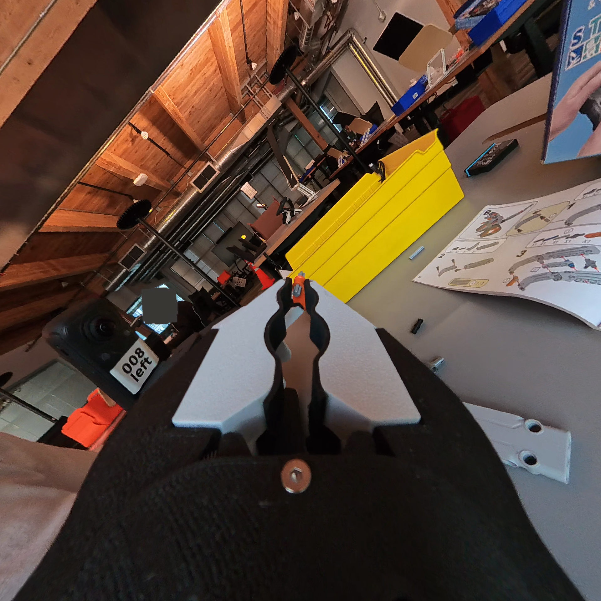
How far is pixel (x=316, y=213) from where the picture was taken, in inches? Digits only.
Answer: 63.9
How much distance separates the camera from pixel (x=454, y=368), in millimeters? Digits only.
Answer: 191
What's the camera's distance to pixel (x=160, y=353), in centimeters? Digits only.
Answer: 188.5
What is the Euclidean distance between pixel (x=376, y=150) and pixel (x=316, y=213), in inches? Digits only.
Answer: 86.3
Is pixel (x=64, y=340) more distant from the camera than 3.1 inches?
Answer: Yes.
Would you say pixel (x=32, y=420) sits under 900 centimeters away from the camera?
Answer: Yes.
